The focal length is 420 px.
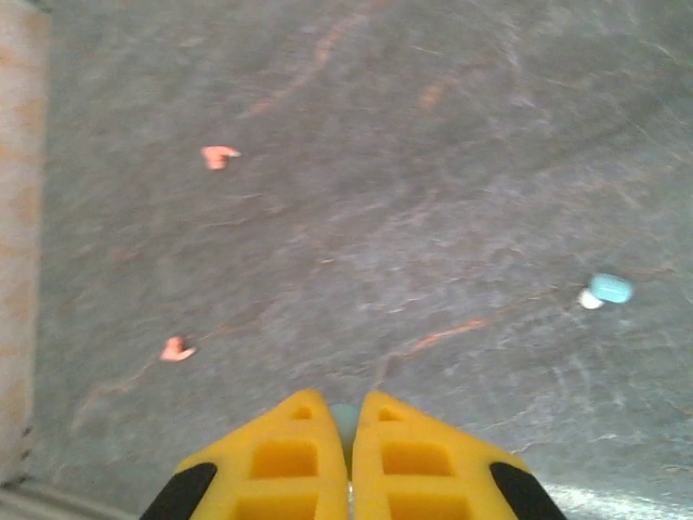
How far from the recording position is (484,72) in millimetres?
297

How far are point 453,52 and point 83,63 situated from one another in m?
0.489

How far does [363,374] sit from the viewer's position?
323 mm

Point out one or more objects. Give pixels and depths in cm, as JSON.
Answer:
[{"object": "pink earbud", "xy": [220, 155], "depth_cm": 40.2}, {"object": "table", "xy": [433, 163], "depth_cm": 30.9}, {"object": "blue earbud", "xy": [344, 418], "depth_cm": 7.9}]

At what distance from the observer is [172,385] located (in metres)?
0.418

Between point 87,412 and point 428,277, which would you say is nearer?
point 428,277

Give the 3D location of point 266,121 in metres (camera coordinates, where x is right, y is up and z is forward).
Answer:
(-0.077, 0.123, 0.387)

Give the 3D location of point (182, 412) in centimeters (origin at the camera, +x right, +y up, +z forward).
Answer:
(-16.4, -15.2, 41.0)

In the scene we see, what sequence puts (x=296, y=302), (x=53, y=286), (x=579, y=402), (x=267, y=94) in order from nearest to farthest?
(x=579, y=402)
(x=296, y=302)
(x=267, y=94)
(x=53, y=286)

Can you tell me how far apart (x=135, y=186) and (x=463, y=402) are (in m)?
0.407

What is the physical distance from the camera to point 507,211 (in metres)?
0.282

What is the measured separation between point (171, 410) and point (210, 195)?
0.215 metres

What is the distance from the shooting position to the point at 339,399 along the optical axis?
13.02 inches

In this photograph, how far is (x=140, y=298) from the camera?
17.78 inches

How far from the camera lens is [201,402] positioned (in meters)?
0.398

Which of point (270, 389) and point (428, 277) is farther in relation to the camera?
point (270, 389)

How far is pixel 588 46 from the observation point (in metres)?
0.267
